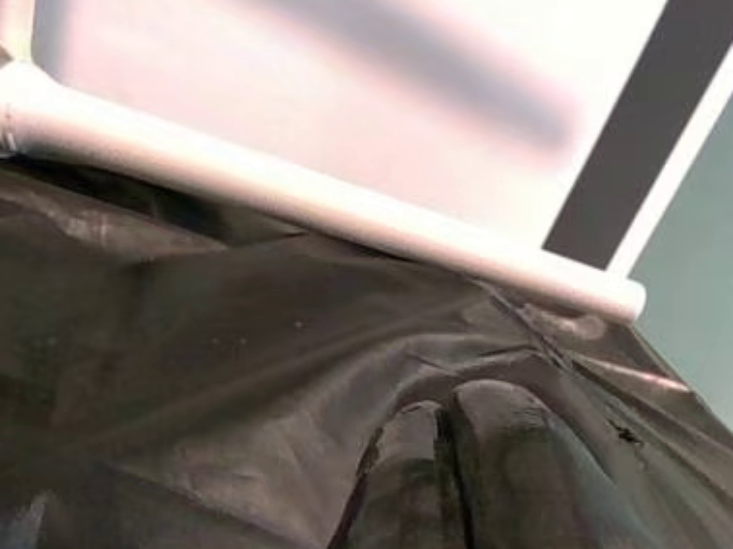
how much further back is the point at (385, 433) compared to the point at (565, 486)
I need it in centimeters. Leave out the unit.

2.1

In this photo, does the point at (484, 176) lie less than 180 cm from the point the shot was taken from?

yes

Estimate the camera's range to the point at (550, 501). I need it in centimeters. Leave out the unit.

6.2

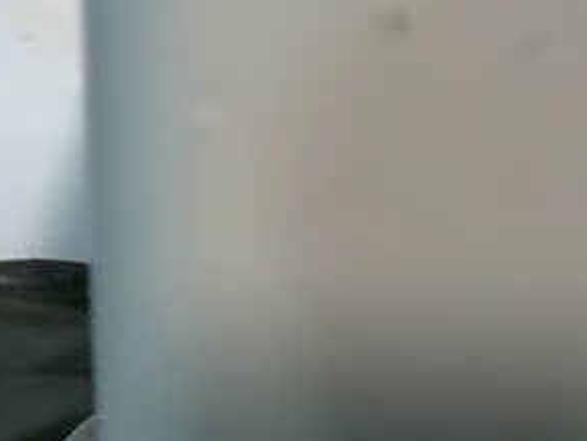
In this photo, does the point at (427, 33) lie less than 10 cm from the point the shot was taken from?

yes

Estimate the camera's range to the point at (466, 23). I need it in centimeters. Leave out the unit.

6.3

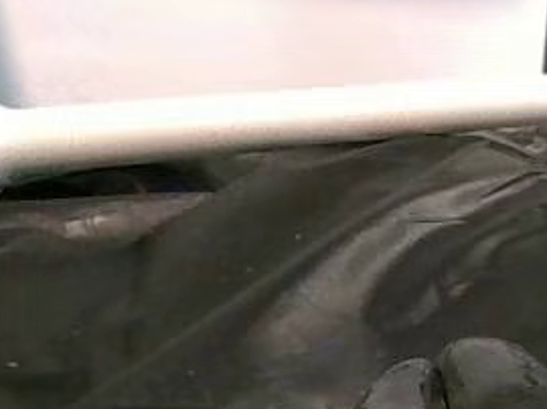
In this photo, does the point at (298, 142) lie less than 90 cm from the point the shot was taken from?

yes

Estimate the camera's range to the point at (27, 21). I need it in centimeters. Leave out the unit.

65.0

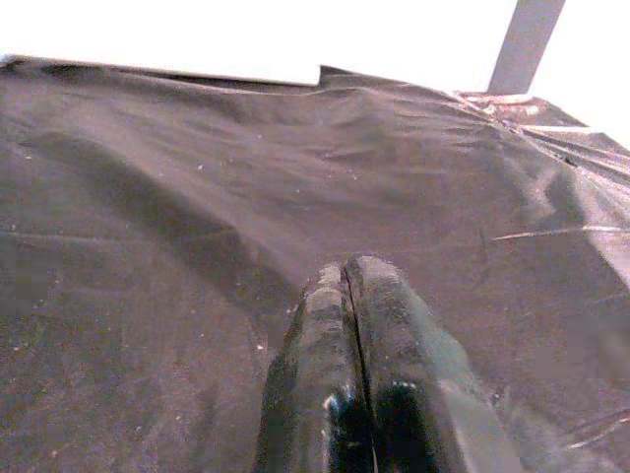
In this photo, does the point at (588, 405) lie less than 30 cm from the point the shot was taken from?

yes

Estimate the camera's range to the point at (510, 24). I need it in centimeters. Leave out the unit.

62.8

